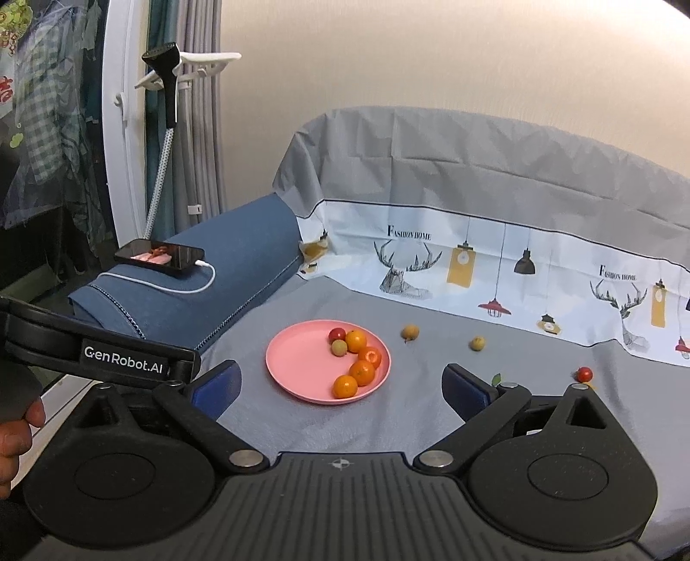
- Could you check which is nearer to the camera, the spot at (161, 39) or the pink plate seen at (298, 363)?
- the pink plate seen at (298, 363)
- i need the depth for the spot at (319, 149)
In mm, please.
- 830 mm
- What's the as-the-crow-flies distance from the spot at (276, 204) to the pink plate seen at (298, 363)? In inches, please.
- 18.2 in
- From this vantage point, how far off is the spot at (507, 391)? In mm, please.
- 85 mm
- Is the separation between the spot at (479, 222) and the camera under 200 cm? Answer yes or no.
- yes
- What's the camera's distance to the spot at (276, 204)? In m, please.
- 0.812 m
